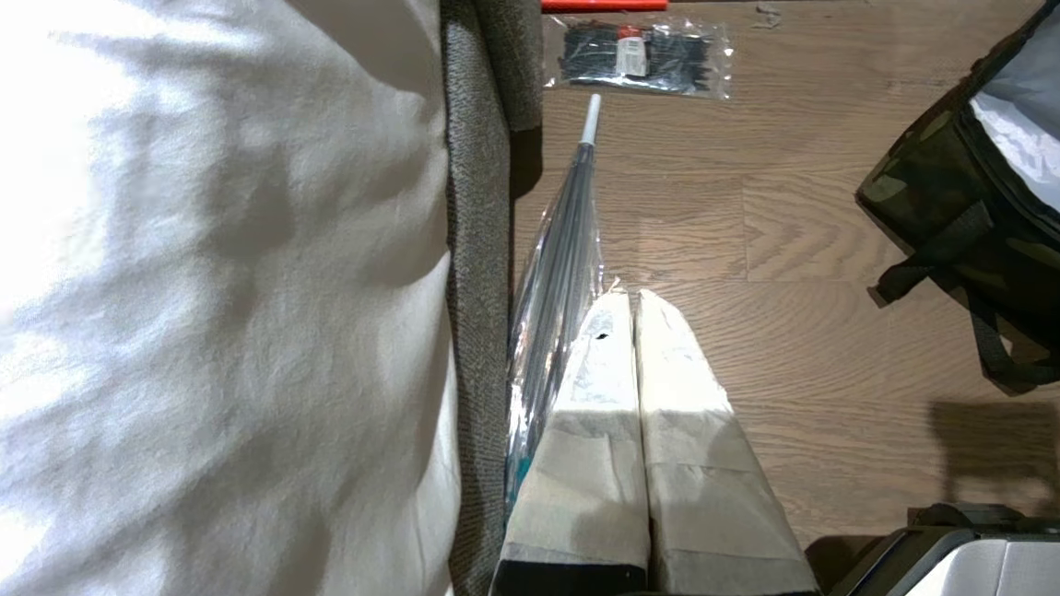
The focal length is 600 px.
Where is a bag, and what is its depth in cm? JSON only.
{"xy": [1013, 187], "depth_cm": 50.7}
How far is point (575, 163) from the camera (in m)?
0.62
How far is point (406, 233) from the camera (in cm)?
26.3
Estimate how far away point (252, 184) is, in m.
0.16
